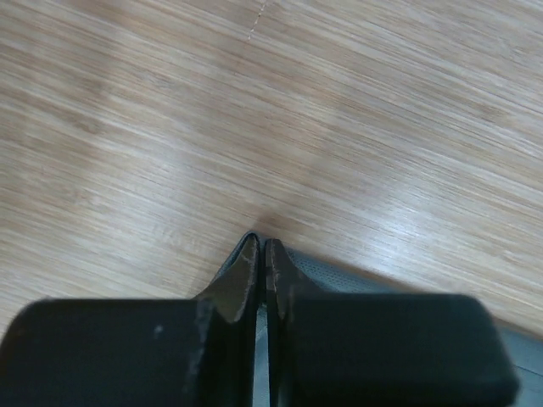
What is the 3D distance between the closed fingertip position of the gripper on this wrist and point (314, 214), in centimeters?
2.6

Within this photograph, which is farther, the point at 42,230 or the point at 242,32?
the point at 42,230

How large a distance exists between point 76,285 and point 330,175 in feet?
0.455

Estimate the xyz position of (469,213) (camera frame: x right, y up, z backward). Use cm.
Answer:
(8.6, -0.3, -14.4)

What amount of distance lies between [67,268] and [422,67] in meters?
0.187

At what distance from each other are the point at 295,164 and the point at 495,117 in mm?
82

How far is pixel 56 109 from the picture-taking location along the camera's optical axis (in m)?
0.143

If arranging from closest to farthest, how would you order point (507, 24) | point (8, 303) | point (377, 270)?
point (507, 24), point (377, 270), point (8, 303)

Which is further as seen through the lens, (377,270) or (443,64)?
(377,270)

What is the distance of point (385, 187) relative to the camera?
0.143m

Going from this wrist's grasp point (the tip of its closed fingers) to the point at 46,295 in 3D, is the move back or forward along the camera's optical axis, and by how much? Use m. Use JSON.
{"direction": "forward", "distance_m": 0.023}

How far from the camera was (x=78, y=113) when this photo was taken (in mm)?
143

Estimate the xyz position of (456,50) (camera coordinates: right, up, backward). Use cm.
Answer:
(7.0, 5.9, -12.6)

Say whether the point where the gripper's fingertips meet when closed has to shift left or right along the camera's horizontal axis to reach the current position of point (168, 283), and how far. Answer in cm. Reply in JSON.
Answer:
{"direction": "left", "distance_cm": 4.8}

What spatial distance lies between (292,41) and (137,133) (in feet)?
0.247

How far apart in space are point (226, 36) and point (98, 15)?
0.169ft

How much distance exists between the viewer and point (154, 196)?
152 millimetres

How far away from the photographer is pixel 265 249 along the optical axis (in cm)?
14.1

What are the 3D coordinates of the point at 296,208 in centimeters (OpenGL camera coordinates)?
(1.1, -0.1, -14.9)

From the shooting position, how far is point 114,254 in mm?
162

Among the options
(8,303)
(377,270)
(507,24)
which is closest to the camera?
(507,24)

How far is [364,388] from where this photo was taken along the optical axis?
1.16 inches

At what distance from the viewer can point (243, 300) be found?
8.1 cm

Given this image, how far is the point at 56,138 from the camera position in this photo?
14.7 cm

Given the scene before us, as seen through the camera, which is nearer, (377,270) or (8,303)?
(377,270)

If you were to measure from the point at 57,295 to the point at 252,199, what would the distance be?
117 mm

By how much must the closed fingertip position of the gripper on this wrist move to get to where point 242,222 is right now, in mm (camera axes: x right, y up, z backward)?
(-10, 10, -3)
